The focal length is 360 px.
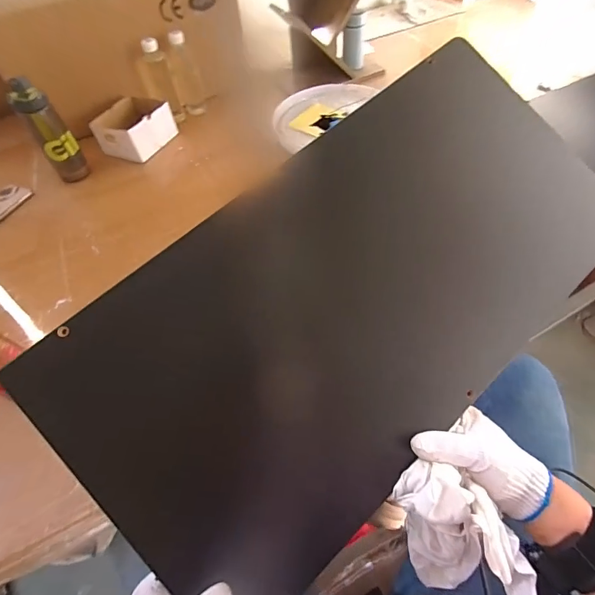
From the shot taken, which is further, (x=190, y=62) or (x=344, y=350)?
(x=190, y=62)

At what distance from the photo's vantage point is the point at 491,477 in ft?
1.029

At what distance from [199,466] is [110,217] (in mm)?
567

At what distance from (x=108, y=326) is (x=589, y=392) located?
1.714 meters

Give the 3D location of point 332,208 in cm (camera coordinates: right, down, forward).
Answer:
(6.3, -16.0, 64.7)

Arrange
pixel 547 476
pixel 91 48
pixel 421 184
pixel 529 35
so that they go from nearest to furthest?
1. pixel 547 476
2. pixel 421 184
3. pixel 91 48
4. pixel 529 35

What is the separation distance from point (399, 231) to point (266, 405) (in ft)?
1.224

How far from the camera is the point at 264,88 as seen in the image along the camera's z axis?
43.36 inches

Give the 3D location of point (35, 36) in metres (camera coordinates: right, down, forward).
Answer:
(-0.599, -0.596, 0.825)

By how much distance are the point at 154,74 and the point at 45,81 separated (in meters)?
0.253

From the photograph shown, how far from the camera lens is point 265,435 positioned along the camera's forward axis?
1.909 feet

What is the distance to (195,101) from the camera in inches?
40.64

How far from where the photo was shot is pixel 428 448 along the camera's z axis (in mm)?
316

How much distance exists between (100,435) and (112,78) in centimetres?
94.3

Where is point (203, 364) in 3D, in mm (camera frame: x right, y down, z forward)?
(-145, 103, 554)

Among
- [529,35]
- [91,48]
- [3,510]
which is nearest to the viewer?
[3,510]

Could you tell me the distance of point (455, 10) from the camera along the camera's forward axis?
136.0cm

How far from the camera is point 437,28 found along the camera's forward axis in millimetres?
1311

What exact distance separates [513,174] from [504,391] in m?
0.304

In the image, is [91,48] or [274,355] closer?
[274,355]

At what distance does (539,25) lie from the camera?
3.370 feet

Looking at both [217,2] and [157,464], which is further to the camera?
[217,2]

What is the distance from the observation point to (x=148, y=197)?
84.0cm
